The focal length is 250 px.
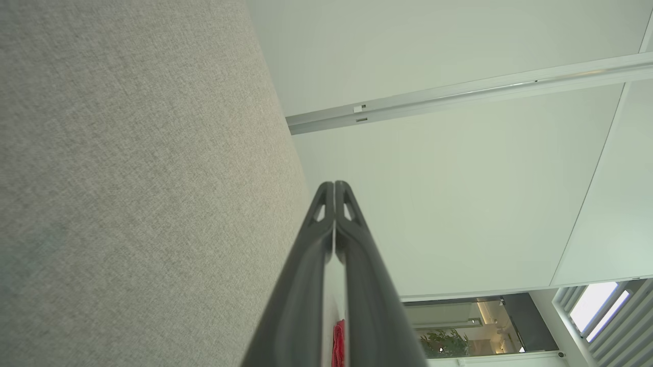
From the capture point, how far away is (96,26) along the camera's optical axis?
136 mm

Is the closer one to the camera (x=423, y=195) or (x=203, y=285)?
(x=203, y=285)

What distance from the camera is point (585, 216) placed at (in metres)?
0.926

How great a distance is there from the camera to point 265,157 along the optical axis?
1.041 feet

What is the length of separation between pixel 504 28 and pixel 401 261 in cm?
92.1

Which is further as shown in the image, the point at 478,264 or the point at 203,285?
the point at 478,264

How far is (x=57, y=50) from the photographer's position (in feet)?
0.380

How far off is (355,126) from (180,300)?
2.256ft

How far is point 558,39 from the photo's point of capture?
0.622 m

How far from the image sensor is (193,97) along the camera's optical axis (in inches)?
8.08

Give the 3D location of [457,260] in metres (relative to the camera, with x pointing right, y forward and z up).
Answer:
(0.572, 1.086, -0.393)

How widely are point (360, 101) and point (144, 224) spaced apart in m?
0.666

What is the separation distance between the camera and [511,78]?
2.230 ft

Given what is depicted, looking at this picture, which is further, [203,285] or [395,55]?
[395,55]

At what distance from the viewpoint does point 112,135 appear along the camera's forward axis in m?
0.139

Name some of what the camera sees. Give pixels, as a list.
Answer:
- garment (338,342)

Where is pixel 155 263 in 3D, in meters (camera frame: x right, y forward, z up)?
(-0.113, 0.156, -0.060)

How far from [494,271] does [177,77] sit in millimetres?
1383
